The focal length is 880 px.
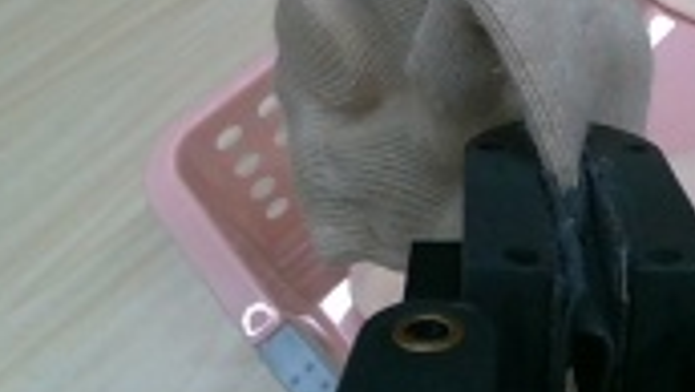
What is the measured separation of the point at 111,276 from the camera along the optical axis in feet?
1.076

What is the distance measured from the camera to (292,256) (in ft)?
1.018

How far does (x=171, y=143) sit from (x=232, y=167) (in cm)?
2.7

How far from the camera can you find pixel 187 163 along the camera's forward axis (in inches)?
9.80

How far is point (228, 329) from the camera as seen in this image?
311 millimetres

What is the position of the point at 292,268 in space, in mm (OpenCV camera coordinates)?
(-17, 25, 308)

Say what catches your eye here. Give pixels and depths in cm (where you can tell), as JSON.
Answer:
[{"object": "pink basket", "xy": [232, 187], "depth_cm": 27.3}, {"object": "tan sock", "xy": [466, 22]}]

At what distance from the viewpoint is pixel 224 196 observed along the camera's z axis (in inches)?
10.70

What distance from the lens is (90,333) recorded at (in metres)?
0.320

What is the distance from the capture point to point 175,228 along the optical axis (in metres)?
0.233

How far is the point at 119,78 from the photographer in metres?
0.364

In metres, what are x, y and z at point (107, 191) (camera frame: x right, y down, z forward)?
(-0.087, -0.002, 0.343)
